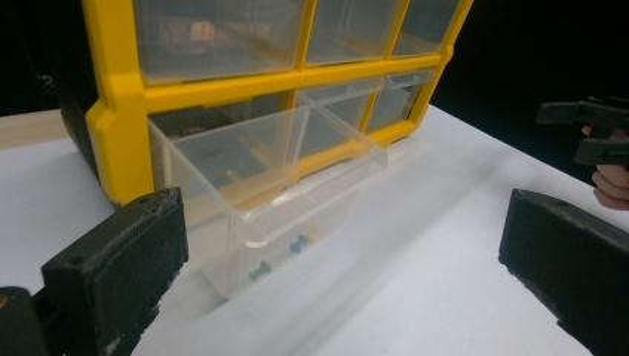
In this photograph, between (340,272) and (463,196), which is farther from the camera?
(463,196)

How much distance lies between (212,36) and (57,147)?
0.216 meters

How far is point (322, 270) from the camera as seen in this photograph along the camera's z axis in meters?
0.252

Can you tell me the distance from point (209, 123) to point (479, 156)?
408 mm

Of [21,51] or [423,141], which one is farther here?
[21,51]

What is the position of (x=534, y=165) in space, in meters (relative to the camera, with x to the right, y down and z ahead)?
(0.342, -0.018, 0.491)

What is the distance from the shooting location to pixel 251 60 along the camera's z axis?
0.703 feet

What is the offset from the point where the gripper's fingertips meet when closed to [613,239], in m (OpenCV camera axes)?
(0.049, 0.006, -0.049)

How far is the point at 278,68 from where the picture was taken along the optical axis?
23.4 cm

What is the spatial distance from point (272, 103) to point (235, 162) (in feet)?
0.204

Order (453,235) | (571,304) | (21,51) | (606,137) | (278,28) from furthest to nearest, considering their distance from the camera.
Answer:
1. (21,51)
2. (606,137)
3. (453,235)
4. (278,28)
5. (571,304)

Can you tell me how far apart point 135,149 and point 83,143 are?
3.89 inches

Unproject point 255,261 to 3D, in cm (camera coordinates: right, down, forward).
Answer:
(-3.4, 5.0, 19.0)

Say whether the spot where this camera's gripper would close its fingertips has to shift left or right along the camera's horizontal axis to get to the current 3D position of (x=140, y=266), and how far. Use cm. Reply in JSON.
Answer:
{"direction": "left", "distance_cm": 4.6}

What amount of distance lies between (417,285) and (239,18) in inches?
9.31

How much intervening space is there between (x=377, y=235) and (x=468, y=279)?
8.6 cm

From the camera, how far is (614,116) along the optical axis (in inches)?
13.34

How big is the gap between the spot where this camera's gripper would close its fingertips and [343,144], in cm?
13.0

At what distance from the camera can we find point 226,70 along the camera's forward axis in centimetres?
20.5

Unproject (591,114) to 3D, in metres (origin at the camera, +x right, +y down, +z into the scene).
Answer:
(0.310, -0.070, 0.355)

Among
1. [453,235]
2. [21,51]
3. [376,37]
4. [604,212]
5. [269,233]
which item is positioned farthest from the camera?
[21,51]

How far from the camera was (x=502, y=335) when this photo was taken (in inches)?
9.51

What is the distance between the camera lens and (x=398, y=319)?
23.3 cm

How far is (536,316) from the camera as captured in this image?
10.35 inches

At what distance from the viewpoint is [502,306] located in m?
0.264

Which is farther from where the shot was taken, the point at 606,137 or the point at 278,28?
the point at 606,137

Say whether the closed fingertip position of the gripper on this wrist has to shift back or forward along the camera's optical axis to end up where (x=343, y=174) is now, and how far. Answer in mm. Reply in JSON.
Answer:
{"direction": "forward", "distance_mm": 75}
